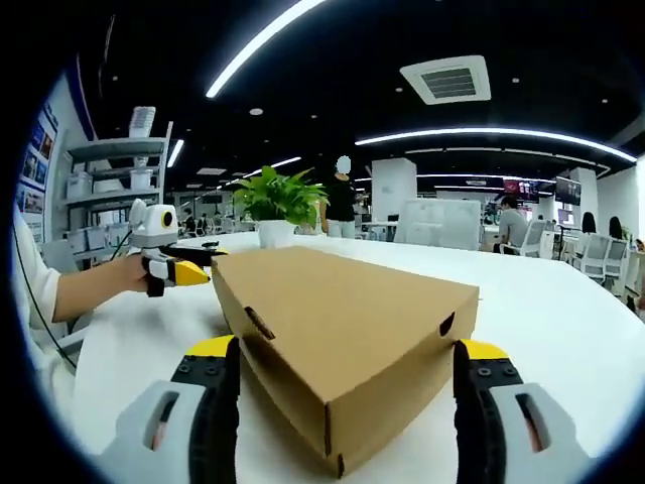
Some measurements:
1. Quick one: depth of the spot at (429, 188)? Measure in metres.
Approximately 5.519 metres.
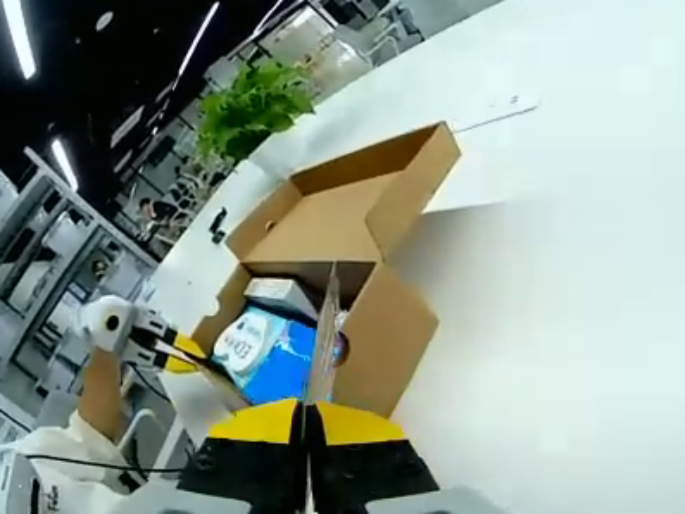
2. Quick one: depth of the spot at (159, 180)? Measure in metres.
Approximately 4.805 metres.
